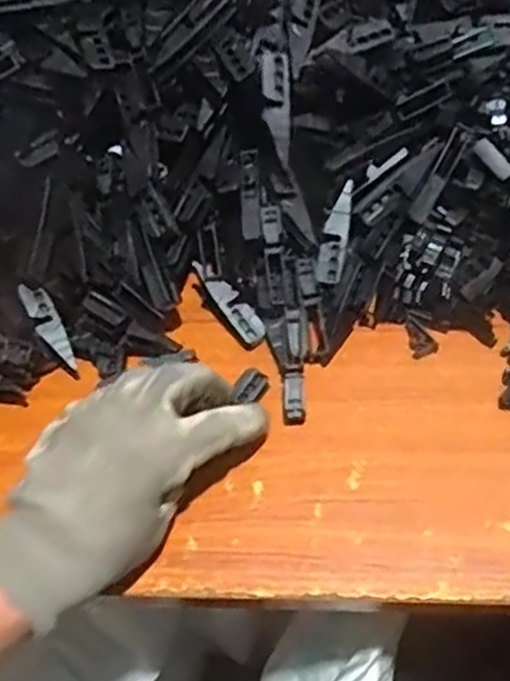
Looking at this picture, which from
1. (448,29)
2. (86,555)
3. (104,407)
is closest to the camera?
(86,555)

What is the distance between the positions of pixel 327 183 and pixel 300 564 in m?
0.241

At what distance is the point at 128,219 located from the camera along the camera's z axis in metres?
0.475

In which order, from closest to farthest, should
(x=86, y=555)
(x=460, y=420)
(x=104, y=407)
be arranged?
1. (x=86, y=555)
2. (x=104, y=407)
3. (x=460, y=420)

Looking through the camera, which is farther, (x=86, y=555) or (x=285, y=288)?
(x=285, y=288)

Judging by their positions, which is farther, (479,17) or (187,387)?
(479,17)

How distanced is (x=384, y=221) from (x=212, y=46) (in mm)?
153

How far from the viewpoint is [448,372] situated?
45.4 centimetres

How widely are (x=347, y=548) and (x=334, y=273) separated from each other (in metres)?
0.175

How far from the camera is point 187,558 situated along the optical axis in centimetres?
40.4

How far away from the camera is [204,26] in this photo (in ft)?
1.520

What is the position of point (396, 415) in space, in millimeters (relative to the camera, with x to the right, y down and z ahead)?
(88, 47, 441)

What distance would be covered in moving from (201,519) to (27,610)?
11.1cm

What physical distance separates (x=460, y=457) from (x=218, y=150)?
0.247m

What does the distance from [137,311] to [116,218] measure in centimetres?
6.1

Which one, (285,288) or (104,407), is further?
(285,288)

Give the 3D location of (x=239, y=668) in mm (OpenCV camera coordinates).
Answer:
(-19, 383, 818)

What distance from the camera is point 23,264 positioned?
47.0 centimetres

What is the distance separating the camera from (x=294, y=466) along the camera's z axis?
0.429 metres

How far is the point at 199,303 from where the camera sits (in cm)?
49.7

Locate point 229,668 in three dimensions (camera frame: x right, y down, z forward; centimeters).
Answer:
(-3.0, 38.2, 81.8)

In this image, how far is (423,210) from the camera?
18.64 inches

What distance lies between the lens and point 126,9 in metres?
0.475
